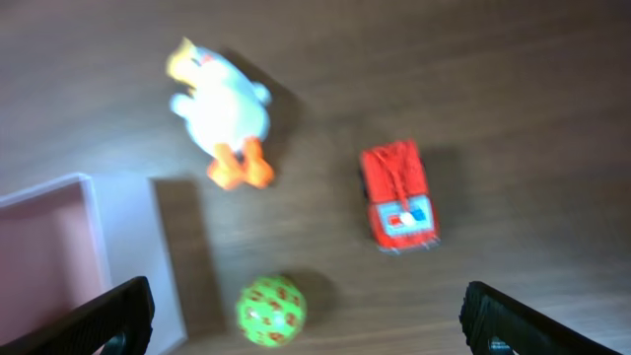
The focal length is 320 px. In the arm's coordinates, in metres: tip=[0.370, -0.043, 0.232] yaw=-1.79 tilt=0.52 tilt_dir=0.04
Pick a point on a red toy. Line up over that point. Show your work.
Red toy: at (401, 216)
Spot straight below the gripper: (346, 226)
Offset right in the image ~ 0.047 m
Offset up in the image ~ 0.015 m
Image right, in the arm's axes = (cos(yaw), sin(yaw)) = (cos(-1.79), sin(-1.79)) = (-0.217, -0.976)
Image up, in the arm's axes = (-sin(yaw), cos(yaw)) = (0.976, -0.217)
Move = offset right * image right + offset up * image up = 0.047 * (-0.217, -0.976) + 0.015 * (0.976, -0.217) = (0.004, -0.049) m
Target = tip + move = (0.370, -0.043) + (0.004, -0.049) = (0.374, -0.092) m
Length of the move = sqrt(0.004**2 + (-0.049)**2) = 0.049 m
Lined up before moving (within 0.02 m)? 0.049 >= 0.02, so no
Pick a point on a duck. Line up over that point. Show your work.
Duck: at (222, 109)
Spot straight below the gripper: (346, 226)
Offset right in the image ~ -0.115 m
Offset up in the image ~ 0.112 m
Image right, in the arm's axes = (cos(yaw), sin(yaw)) = (cos(-1.79), sin(-1.79)) = (-0.217, -0.976)
Image up, in the arm's axes = (-sin(yaw), cos(yaw)) = (0.976, -0.217)
Move = offset right * image right + offset up * image up = -0.115 * (-0.217, -0.976) + 0.112 * (0.976, -0.217) = (0.134, 0.088) m
Target = tip + move = (0.370, -0.043) + (0.134, 0.088) = (0.504, 0.045) m
Length of the move = sqrt(0.134**2 + 0.088**2) = 0.160 m
Lined up before moving (within 0.02 m)? 0.160 >= 0.02, so no
